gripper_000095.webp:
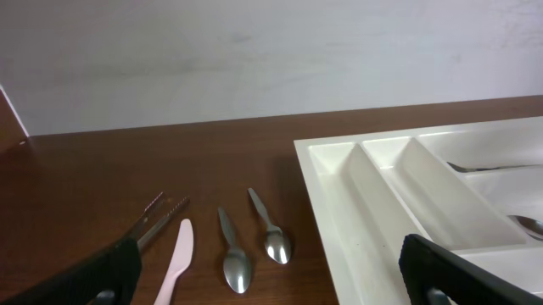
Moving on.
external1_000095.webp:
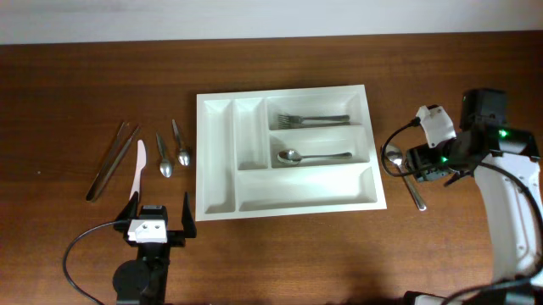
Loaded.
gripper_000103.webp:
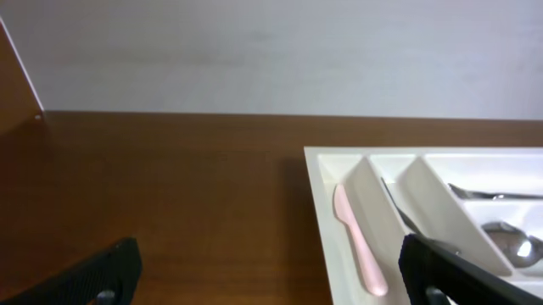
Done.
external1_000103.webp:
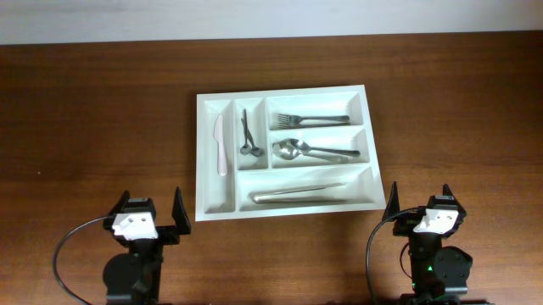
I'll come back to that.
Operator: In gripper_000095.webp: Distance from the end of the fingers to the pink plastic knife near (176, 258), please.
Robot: around 0.245 m
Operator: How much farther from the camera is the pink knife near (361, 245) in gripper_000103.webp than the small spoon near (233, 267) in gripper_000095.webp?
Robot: 0.048 m
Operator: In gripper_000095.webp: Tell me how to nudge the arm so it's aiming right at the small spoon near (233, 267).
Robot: left by 0.039 m, then down by 0.159 m
